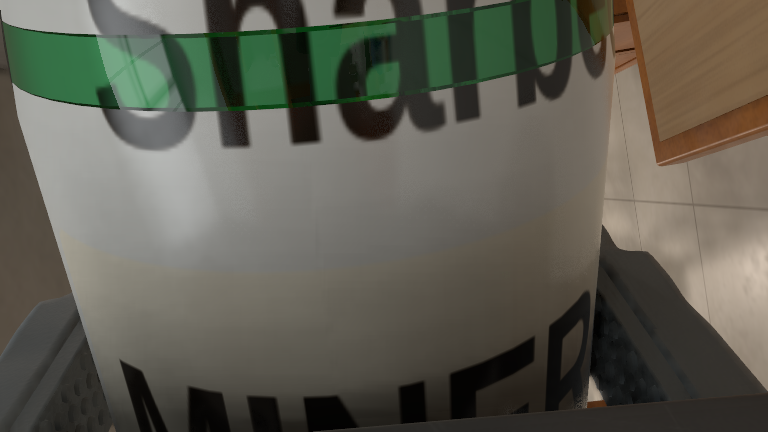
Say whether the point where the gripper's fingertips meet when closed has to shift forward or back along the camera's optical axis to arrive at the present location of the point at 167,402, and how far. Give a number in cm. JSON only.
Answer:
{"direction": "back", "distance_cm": 7.2}

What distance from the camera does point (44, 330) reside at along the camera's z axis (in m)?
0.121

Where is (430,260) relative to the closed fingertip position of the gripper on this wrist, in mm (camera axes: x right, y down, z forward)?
(14, -3, -85)

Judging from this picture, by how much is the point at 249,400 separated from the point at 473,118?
4.5cm

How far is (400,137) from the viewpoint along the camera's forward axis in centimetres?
7.1

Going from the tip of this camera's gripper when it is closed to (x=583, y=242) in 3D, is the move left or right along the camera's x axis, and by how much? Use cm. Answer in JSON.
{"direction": "right", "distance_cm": 3.7}

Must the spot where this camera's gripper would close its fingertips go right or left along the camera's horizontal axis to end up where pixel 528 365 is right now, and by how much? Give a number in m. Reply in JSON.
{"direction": "right", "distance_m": 0.028}

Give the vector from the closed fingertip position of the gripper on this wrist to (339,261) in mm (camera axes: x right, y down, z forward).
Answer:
(3, -3, -88)

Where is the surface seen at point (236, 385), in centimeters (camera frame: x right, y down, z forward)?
(-1.9, 2.1, 8.5)

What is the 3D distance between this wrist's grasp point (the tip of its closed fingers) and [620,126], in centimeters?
318.4

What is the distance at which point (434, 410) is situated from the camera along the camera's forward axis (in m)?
0.088

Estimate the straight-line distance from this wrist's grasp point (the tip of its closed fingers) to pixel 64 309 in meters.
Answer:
0.064

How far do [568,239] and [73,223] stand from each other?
0.214 ft

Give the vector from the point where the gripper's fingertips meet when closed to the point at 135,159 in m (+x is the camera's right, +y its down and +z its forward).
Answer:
(-0.019, -0.014, -0.090)

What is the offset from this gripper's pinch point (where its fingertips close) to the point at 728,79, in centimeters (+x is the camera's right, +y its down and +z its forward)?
(24.2, -10.1, 29.2)

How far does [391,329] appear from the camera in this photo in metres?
0.081

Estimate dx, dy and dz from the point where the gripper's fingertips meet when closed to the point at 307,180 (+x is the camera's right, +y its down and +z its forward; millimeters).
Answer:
(0, -12, -92)

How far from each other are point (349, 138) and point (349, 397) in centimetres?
3.4

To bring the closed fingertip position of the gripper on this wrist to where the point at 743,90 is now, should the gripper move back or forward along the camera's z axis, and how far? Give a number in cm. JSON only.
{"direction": "forward", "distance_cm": 27.6}

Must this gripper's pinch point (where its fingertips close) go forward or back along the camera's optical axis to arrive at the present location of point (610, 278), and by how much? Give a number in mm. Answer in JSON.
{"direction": "back", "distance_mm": 39}
